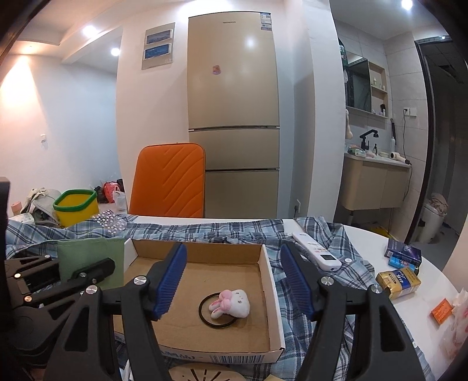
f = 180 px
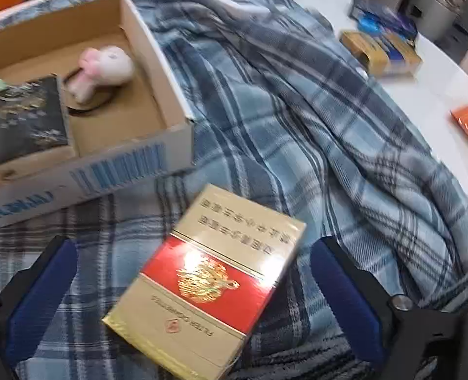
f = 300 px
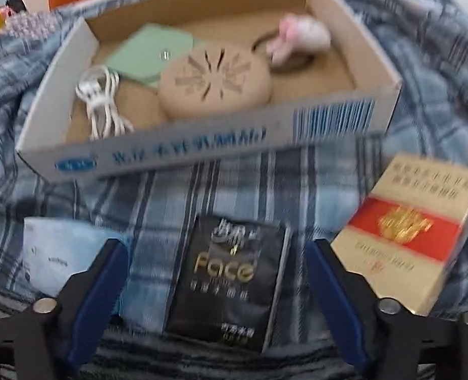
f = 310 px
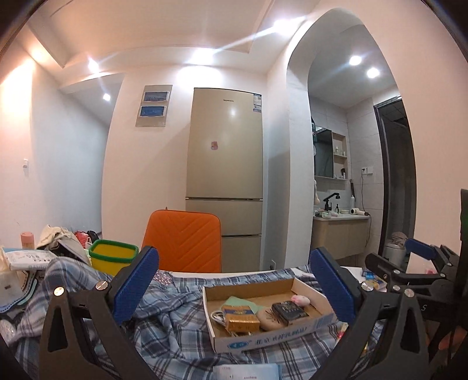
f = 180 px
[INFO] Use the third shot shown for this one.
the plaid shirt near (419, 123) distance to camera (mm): 174
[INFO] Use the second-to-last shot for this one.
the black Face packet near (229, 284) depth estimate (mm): 138
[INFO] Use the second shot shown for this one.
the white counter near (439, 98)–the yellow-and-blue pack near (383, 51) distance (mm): 90
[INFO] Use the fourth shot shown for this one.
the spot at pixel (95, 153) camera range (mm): 2631
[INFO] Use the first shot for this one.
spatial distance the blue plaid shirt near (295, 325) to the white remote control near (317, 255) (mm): 121
